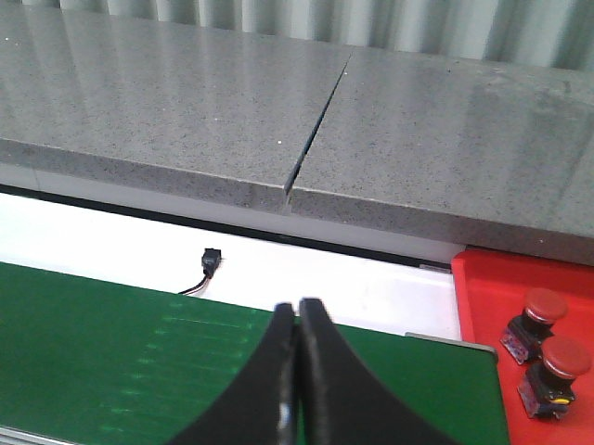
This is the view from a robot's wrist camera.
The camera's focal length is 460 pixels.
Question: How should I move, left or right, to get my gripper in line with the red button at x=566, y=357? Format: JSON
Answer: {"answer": "right"}

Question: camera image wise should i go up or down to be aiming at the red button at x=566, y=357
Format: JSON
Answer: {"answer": "down"}

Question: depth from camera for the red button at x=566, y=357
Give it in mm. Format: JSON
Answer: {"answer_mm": 381}

